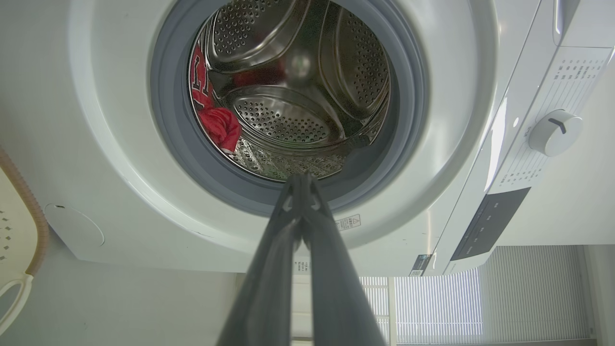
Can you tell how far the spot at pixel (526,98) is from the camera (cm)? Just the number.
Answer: 26.3
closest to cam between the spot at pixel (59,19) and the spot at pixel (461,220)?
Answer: spot at pixel (59,19)
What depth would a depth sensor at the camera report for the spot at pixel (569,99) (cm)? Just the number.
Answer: 26.3
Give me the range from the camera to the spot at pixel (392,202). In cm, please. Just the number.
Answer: 36.9
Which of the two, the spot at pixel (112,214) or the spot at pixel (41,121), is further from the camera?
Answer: spot at pixel (112,214)
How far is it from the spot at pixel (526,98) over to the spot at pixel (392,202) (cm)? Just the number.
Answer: 20.8
